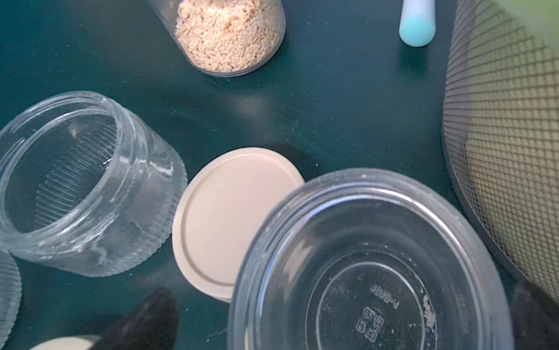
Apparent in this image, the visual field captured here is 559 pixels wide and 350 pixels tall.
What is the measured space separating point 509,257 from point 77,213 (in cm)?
20.8

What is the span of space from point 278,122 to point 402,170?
92 mm

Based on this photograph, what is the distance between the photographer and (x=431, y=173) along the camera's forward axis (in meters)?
0.21

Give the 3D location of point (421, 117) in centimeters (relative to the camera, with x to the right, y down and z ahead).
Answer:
(10.0, -3.8, 22.6)

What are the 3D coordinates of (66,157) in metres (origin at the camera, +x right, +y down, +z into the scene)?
(-0.118, -0.013, 0.219)

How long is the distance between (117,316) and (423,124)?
0.701 feet

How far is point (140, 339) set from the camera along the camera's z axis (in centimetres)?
9.6

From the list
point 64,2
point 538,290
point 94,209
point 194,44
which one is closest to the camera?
point 538,290

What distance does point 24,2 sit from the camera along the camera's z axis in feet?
1.21

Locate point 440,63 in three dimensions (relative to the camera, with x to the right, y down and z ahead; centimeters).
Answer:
(12.2, -7.8, 23.8)

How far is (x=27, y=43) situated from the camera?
34.1 cm

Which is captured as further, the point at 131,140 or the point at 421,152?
the point at 421,152

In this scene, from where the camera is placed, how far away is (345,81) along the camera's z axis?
9.89 inches

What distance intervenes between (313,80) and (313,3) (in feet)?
0.26

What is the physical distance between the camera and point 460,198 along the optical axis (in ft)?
0.63

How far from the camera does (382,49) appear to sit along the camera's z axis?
0.25 metres

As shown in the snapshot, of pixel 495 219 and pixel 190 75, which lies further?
pixel 190 75

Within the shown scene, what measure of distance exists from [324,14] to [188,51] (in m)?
0.12

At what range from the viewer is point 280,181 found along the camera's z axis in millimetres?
217

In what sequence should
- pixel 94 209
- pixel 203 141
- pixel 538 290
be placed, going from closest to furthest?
pixel 538 290 → pixel 94 209 → pixel 203 141

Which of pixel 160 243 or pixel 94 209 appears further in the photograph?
pixel 160 243

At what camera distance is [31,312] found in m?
0.24

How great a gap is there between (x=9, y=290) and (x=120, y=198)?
96 mm
